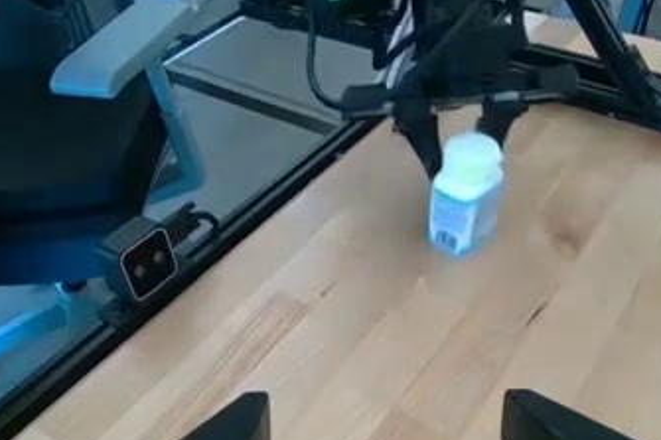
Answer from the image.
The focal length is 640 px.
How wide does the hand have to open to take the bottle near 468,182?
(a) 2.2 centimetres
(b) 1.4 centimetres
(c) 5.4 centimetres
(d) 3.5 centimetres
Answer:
(c)
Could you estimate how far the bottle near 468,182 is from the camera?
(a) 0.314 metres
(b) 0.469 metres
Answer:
(b)
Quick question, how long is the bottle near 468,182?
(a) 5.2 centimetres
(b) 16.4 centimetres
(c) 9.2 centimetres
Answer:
(c)
